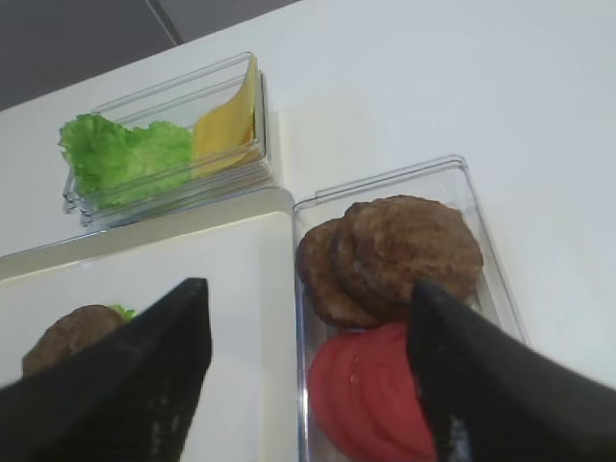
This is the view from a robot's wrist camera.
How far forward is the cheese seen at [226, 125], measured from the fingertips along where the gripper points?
36.4 centimeters
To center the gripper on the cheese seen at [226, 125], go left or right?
left
